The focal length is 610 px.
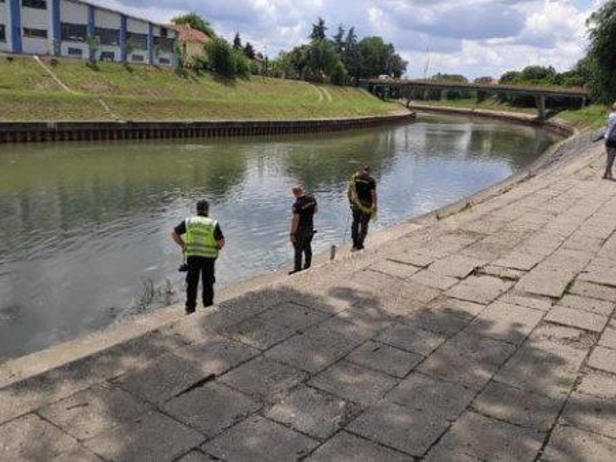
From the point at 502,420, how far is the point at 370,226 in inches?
484

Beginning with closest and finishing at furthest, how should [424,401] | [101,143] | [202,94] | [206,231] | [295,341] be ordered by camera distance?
[424,401] → [295,341] → [206,231] → [101,143] → [202,94]

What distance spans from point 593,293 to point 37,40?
5973 cm

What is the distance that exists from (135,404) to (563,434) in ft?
8.71

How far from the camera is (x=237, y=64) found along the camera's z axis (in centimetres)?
6375

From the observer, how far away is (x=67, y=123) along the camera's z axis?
31947 mm

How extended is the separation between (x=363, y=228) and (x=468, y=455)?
26.4 feet

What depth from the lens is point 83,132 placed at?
3255cm

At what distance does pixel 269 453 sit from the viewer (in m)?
3.42

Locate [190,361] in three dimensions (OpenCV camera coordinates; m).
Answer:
(-0.86, 0.96, 4.46)

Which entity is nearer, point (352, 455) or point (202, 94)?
point (352, 455)

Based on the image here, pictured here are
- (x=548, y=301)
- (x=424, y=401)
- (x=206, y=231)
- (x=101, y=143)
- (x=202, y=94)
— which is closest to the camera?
(x=424, y=401)

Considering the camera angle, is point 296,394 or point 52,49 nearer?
point 296,394

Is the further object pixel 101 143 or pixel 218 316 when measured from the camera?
pixel 101 143

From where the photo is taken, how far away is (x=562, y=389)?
4.25 meters

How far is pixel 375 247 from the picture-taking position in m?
8.16

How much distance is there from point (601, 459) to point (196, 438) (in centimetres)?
231

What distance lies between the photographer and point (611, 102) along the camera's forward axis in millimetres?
30900

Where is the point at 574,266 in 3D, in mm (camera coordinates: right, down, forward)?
(3262, 434, 7423)

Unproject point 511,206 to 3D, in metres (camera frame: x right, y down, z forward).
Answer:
(3.96, -0.48, 11.80)

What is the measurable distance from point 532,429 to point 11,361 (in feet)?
16.2

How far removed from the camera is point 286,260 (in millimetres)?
12025

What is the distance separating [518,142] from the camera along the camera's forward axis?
5080cm
